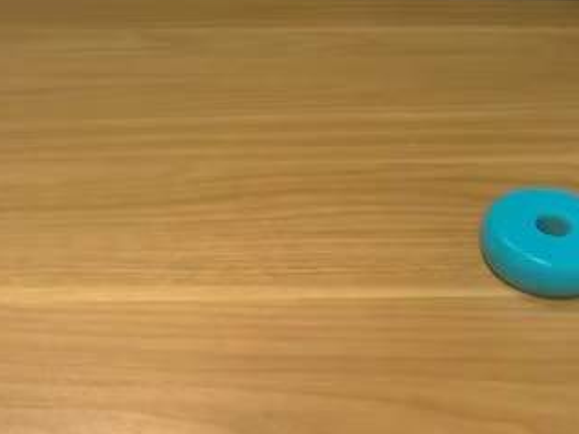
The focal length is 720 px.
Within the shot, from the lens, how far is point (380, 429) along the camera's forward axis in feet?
0.829

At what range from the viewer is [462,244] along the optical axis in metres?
0.338

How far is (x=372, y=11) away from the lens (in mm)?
568

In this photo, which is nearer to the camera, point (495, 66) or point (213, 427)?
point (213, 427)

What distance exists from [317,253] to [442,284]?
0.059 metres

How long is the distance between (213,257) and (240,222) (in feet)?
0.096

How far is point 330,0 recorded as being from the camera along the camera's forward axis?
58.4cm

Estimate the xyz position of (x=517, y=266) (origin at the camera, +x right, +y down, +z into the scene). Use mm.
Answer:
(99, 22, 306)

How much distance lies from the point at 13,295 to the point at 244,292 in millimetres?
99

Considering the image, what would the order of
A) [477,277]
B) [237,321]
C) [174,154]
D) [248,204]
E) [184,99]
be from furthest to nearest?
[184,99], [174,154], [248,204], [477,277], [237,321]

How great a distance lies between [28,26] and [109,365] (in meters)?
0.347

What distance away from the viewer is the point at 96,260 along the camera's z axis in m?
0.331

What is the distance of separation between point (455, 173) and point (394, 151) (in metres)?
0.037

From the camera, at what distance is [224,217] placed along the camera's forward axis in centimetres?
35.6

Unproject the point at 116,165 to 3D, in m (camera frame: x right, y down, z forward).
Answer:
(-0.092, -0.027, 0.393)

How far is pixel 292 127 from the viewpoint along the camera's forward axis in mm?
426

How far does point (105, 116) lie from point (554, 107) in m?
0.274

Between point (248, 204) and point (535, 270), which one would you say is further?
point (248, 204)

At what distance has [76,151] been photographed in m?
0.406

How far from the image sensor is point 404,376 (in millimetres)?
273

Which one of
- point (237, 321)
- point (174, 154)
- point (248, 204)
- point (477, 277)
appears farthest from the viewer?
point (174, 154)

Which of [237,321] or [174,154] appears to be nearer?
[237,321]

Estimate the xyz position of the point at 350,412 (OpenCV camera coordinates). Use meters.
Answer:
(0.023, 0.073, 0.259)
